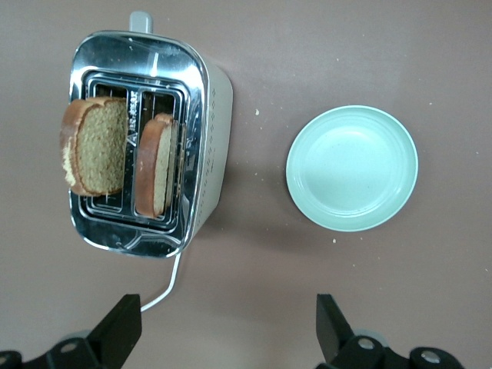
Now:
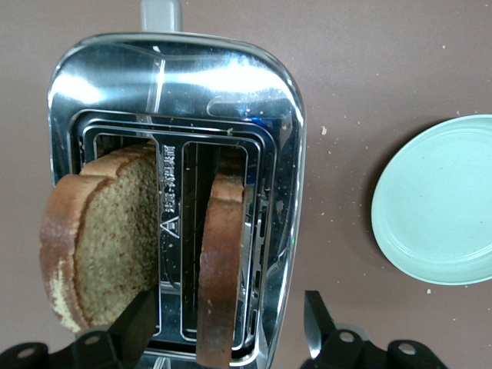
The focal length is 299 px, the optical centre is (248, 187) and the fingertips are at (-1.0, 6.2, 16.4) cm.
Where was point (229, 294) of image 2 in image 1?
[152, 161]
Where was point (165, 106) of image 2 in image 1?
[133, 69]
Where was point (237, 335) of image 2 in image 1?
[167, 214]
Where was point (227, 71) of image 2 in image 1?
[165, 54]
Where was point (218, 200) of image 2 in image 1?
[156, 120]
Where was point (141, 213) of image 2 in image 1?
[117, 134]
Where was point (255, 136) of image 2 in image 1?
[180, 90]
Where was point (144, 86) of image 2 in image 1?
[122, 58]
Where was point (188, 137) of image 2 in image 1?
[146, 88]
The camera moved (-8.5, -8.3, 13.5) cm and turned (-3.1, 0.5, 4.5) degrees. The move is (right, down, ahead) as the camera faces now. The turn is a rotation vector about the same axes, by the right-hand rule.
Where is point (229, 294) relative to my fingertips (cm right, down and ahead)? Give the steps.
Match in image 1: (152, 161)
Lens distortion: small
Corrected for the turn = (152, 161) rotated by (3.1, -0.5, -4.5) degrees = (146, 152)
Disparity in y = 152 − 294 = -142 px
Pixels from centre = 152 − 187 = -35 px
Depth = (focal length × move down − pixels from centre × move ahead) / disparity = (299 × (-8.3) − (-35) × 13.5) / (-142) = (-2481.7 − (-472.5)) / (-142) = -2009.2 / (-142) = 14.1 cm
Right of the camera = (x − centre x) × depth / focal length = (229 − 248) × 14.1 / 299 = -0.9 cm
Down from the camera = (y − centre y) × depth / focal length = (294 − 187) × 14.1 / 299 = 5.0 cm
Offset = (right, down, depth) − fingertips = (-0.9, 5.0, 14.1) − (-1.0, 6.2, 16.4) = (0.1, -1.2, -2.3) cm
Between the fingers? maybe
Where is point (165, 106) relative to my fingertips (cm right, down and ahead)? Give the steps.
Match in image 1: (133, 69)
Lens distortion: small
Corrected for the turn = (133, 69) rotated by (3.1, -0.5, -4.5) degrees = (118, 59)
Disparity in x = 118 − 165 = -47 px
Pixels from centre = 118 − 248 = -130 px
Depth = (focal length × move right − pixels from centre × move ahead) / disparity = (299 × (-8.5) − (-130) × 13.5) / (-47) = (-2541.5 − (-1755)) / (-47) = -786.5 / (-47) = 16.7 cm
Right of the camera = (x − centre x) × depth / focal length = (165 − 248) × 16.7 / 299 = -4.6 cm
Down from the camera = (y − centre y) × depth / focal length = (106 − 187) × 16.7 / 299 = -4.5 cm
Offset = (right, down, depth) − fingertips = (-4.6, -4.5, 16.7) − (-1.0, 6.2, 16.4) = (-3.6, -10.7, 0.3) cm
Between the fingers? no
